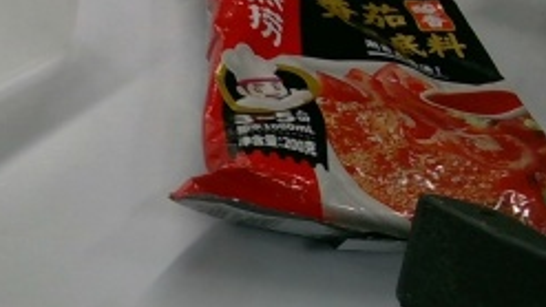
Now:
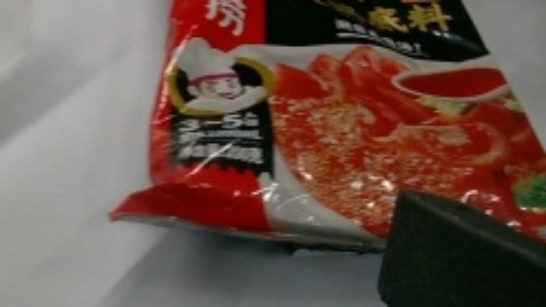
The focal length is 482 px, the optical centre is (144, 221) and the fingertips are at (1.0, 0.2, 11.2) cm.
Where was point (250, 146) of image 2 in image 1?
[305, 140]
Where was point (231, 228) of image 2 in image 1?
[289, 213]
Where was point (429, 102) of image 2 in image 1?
[458, 115]
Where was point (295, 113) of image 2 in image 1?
[343, 113]
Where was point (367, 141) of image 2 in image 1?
[411, 142]
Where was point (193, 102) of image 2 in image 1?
[242, 101]
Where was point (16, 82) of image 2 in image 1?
[57, 80]
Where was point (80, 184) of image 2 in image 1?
[126, 174]
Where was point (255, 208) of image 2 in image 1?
[312, 196]
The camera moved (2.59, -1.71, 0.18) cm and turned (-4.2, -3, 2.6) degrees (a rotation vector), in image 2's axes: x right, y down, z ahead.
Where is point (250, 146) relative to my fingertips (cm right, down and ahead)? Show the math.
In image 1: (305, 140)
Lens distortion: small
With the camera's turn undone = (305, 140) rotated by (4.2, 3, -2.6) degrees = (332, 93)
Disparity in x = 332 - 250 = 82 px
Pixels from centre = 332 - 144 = 188 px
Depth = (focal length * move right - pixels from centre * move ahead) / disparity = (482 * 2.59 - 188 * 0.18) / 82 = (1248.38 - 33.84) / 82 = 1214.54 / 82 = 14.8 cm
Right of the camera = (x - centre x) * depth / focal length = (250 - 144) * 14.8 / 482 = 3.3 cm
Down from the camera = (y - centre y) * depth / focal length = (146 - 221) * 14.8 / 482 = -2.3 cm
From the fingertips = (right, down, depth) - fingertips = (3.3, -2.3, 14.8) - (1.0, 0.2, 11.2) = (2.3, -2.5, 3.6) cm
Between the fingers? no
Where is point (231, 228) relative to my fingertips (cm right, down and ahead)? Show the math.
In image 1: (289, 213)
Lens distortion: small
With the camera's turn undone = (289, 213) rotated by (4.2, 3, -2.6) degrees = (316, 170)
Disparity in x = 316 - 231 = 85 px
Pixels from centre = 316 - 144 = 172 px
Depth = (focal length * move right - pixels from centre * move ahead) / disparity = (482 * 2.59 - 172 * 0.18) / 85 = (1248.38 - 30.96) / 85 = 1217.42 / 85 = 14.3 cm
Right of the camera = (x - centre x) * depth / focal length = (231 - 144) * 14.3 / 482 = 2.6 cm
Down from the camera = (y - centre y) * depth / focal length = (228 - 221) * 14.3 / 482 = 0.2 cm
From the fingertips = (right, down, depth) - fingertips = (2.6, 0.2, 14.3) - (1.0, 0.2, 11.2) = (1.6, 0.0, 3.1) cm
Between the fingers? no
